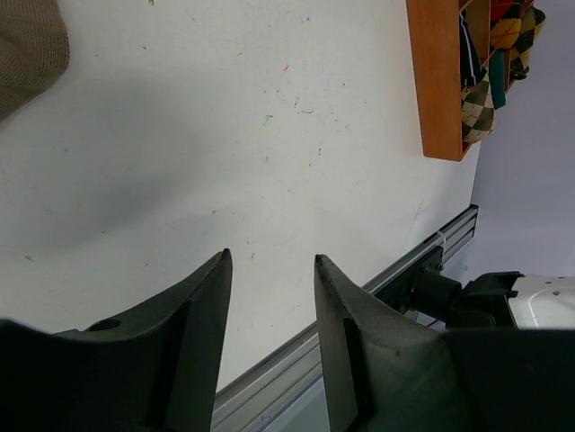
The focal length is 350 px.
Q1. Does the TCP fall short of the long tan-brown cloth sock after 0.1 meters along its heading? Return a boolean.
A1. False

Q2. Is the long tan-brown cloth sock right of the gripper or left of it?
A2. Left

